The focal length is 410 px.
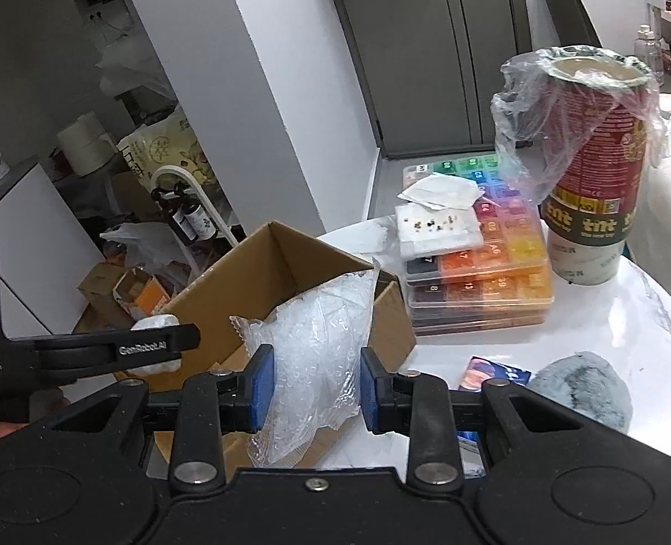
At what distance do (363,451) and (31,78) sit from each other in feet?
8.017

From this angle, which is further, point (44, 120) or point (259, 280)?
point (44, 120)

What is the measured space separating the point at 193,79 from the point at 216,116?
112mm

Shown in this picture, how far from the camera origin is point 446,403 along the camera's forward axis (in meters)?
0.083

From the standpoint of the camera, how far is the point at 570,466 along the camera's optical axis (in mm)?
54

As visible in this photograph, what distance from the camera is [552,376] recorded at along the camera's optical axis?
234 millimetres

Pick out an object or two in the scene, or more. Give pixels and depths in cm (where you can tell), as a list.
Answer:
- small blue packet (493, 374)
- clear bubble-wrap bag (322, 359)
- grey fluffy ball (579, 387): 22.4 cm

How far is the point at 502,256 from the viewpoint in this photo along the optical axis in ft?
1.092

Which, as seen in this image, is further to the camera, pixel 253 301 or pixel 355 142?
pixel 355 142

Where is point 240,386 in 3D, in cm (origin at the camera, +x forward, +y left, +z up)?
(10.2, 2.4, -3.0)

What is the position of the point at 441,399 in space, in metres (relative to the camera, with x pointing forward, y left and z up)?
(0.085, -0.023, -0.028)

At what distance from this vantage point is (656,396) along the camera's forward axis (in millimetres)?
249

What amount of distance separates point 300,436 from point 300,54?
1135 millimetres

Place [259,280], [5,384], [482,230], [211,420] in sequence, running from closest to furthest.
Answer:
[211,420] → [5,384] → [482,230] → [259,280]

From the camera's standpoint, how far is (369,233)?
19.63 inches

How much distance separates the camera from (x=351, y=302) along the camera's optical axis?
0.151 meters

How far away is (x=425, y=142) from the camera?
1.866 meters

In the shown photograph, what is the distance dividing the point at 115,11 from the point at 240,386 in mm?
3090
